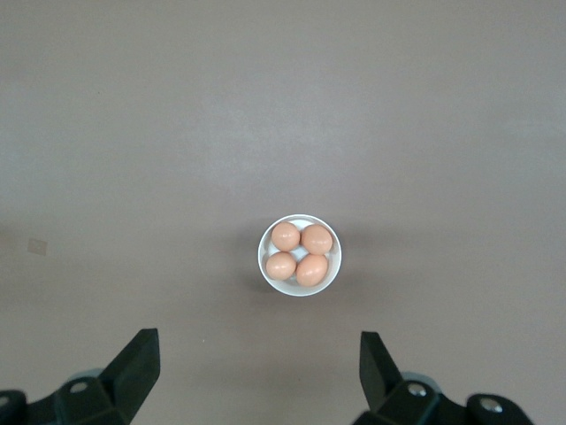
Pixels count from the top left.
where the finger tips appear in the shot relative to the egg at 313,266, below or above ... Below.
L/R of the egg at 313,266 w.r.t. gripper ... Right.
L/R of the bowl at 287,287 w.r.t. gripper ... Right.
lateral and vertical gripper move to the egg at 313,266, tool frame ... 5.5 cm right, 5.3 cm down.
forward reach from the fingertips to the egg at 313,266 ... 32.5 cm.
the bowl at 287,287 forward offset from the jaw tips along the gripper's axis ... 33.0 cm.
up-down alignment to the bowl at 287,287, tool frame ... 8.7 cm down.
